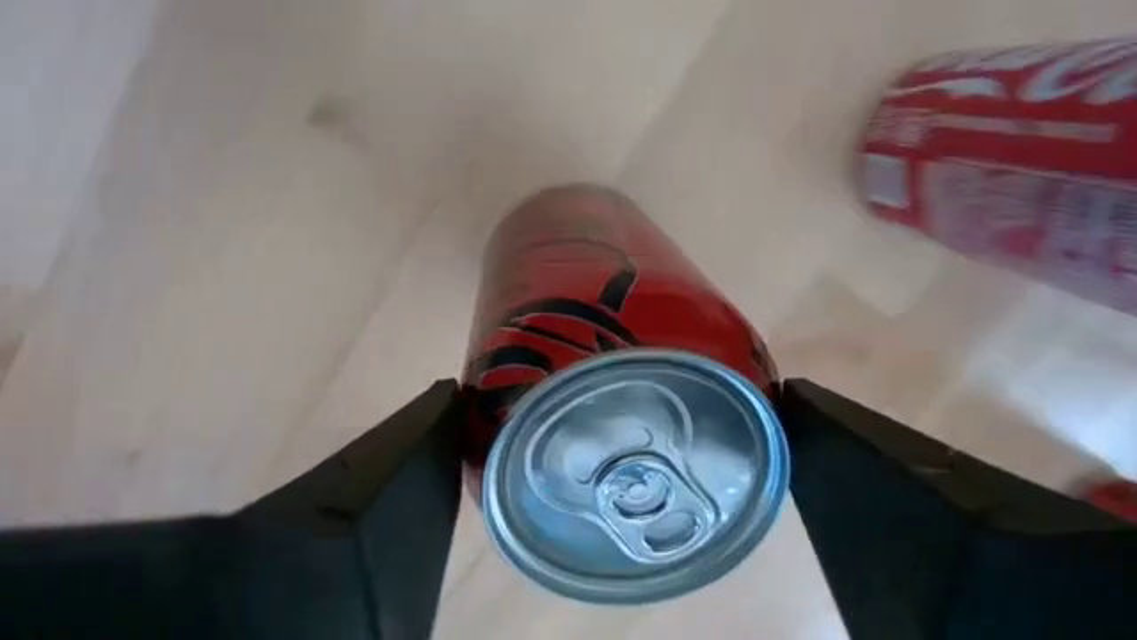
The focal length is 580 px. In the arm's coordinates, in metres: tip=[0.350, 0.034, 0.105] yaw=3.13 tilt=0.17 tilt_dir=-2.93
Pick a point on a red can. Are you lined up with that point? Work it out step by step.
Red can: pixel (612, 384)
Going straight down, the gripper lands at: (621, 417)
Error right in the picture ≈ -0.005 m
Error up in the picture ≈ 0.013 m
Picture right, in the arm's axes = (cos(yaw), sin(yaw)) = (cos(3.13), sin(3.13)) = (-1.000, 0.012)
Picture up, in the arm's axes = (-sin(yaw), cos(yaw)) = (-0.012, -1.000)
Move = error right × picture right + error up × picture up = -0.005 × (-1.000, 0.012) + 0.013 × (-0.012, -1.000) = (0.005, -0.013) m
Target = tip + move = (0.350, 0.034) + (0.005, -0.013) = (0.355, 0.021) m
Length of the move = √(0.005² + (-0.013)²) = 0.014 m
Lined up (within 0.02 m)? 0.014 < 0.02, so yes
